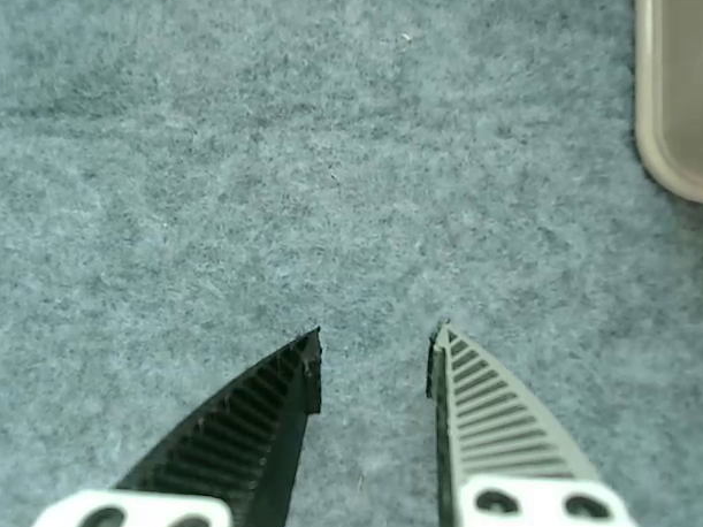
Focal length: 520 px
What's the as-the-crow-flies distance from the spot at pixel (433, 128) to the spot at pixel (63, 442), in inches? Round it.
Roughly 5 inches

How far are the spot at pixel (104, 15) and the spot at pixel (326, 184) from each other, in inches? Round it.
Roughly 3 inches

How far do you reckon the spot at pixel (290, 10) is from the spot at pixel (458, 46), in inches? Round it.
Roughly 2 inches

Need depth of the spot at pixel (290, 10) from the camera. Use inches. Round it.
Roughly 5 inches

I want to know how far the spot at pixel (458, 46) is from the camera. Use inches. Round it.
Roughly 5 inches

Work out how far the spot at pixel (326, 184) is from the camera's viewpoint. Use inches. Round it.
Roughly 5 inches

